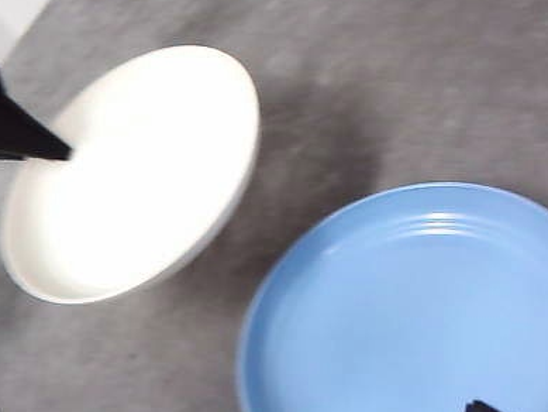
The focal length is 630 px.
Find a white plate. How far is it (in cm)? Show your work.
Location: (100, 223)
Endpoints: (45, 298), (227, 55)
Apparent span = √((227 − 45)² + (298 − 55)²) = 304 px
Actual span ≈ 18.4 cm
Distance = focal length × actual span / apparent span = 630 × 18.4 / 304 = 38.1 cm
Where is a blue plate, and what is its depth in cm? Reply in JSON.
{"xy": [436, 297], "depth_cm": 36.7}
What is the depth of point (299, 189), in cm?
46.8
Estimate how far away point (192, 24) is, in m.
0.658
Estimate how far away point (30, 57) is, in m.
0.812
